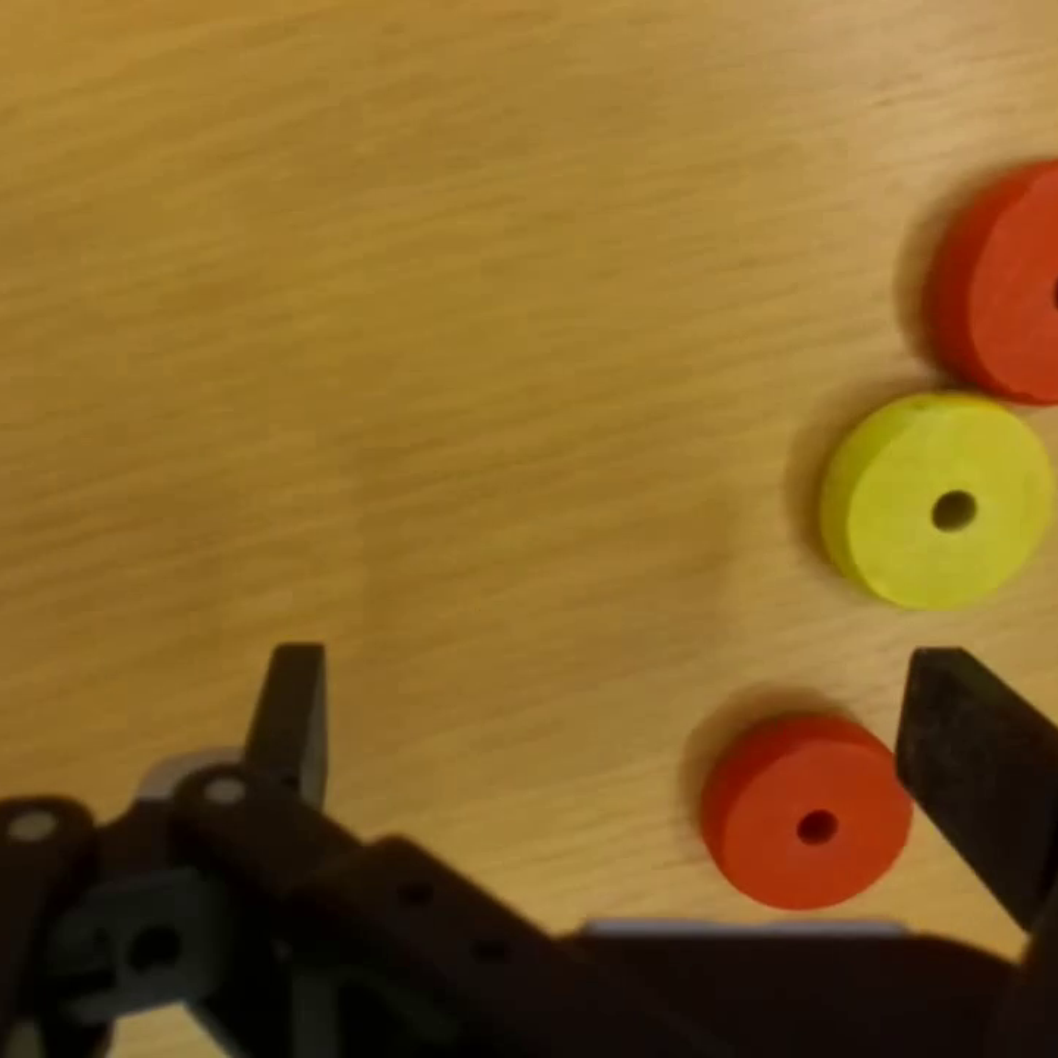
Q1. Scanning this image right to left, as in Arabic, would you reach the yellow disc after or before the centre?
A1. before

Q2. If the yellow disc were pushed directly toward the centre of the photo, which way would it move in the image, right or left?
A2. left

